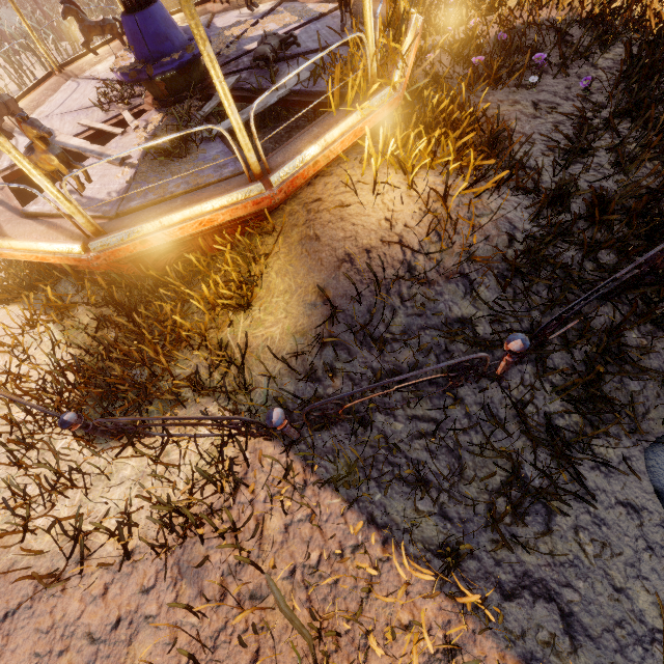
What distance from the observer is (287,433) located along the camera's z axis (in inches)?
114

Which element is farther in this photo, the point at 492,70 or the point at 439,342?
the point at 492,70

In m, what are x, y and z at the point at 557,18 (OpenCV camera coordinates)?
(3.82, -5.31, 5.62)

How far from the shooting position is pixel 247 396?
11.7ft

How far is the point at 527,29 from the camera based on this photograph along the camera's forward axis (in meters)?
5.82

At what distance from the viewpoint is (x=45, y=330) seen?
446cm

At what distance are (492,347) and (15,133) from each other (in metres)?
8.58

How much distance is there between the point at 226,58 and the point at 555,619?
8546 millimetres

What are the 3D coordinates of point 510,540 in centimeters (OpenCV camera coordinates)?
(142, 165, 263)

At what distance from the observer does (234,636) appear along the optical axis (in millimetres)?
2432

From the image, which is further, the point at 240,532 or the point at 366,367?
the point at 366,367

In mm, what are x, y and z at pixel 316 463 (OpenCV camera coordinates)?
(-138, 1205, 3049)

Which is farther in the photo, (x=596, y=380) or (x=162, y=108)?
(x=162, y=108)

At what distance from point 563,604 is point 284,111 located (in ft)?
24.8

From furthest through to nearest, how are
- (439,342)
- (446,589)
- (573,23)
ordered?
(573,23), (439,342), (446,589)

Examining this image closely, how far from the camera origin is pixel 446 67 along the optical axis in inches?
230

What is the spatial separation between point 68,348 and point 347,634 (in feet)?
15.1

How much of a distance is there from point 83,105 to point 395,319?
23.5 ft

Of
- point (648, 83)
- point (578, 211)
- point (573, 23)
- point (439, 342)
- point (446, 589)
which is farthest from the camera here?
point (573, 23)

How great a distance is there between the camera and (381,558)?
2627 millimetres

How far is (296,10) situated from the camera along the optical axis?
6.37 meters

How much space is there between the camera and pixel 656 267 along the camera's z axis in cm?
329

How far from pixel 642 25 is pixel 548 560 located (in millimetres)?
7589
